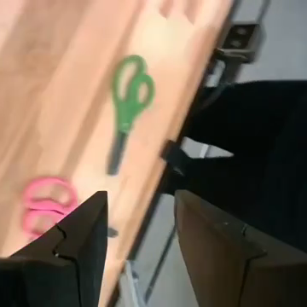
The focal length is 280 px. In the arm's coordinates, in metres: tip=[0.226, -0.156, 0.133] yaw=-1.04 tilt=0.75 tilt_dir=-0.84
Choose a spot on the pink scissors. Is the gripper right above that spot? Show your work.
Pink scissors: pixel (48, 205)
Spot straight below the gripper: (7, 151)
Error right in the image ≈ 0.034 m
Error up in the image ≈ -0.055 m
Image right, in the arm's axes = (cos(yaw), sin(yaw)) = (cos(-1.04), sin(-1.04)) = (0.506, -0.862)
Image up, in the arm's axes = (-sin(yaw), cos(yaw)) = (0.862, 0.506)
Move = error right × image right + error up × image up = 0.034 × (0.506, -0.862) + (-0.055) × (0.862, 0.506) = (-0.030, -0.057) m
New position = tip + move = (0.226, -0.156) + (-0.030, -0.057) = (0.196, -0.213) m
Length of the move = √((-0.030)² + (-0.057)²) = 0.064 m
Lined up (within 0.02 m)? 0.064 ≥ 0.02, so no
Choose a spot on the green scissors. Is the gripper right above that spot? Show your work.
Green scissors: pixel (127, 95)
Spot straight below the gripper: (7, 151)
Error right in the image ≈ 0.125 m
Error up in the image ≈ 0.043 m
Image right, in the arm's axes = (cos(yaw), sin(yaw)) = (cos(-1.04), sin(-1.04)) = (0.506, -0.862)
Image up, in the arm's axes = (-sin(yaw), cos(yaw)) = (0.862, 0.506)
Move = error right × image right + error up × image up = 0.125 × (0.506, -0.862) + 0.043 × (0.862, 0.506) = (0.100, -0.086) m
New position = tip + move = (0.226, -0.156) + (0.100, -0.086) = (0.326, -0.242) m
Length of the move = √(0.100² + (-0.086)²) = 0.132 m
Lined up (within 0.02 m)? 0.132 ≥ 0.02, so no
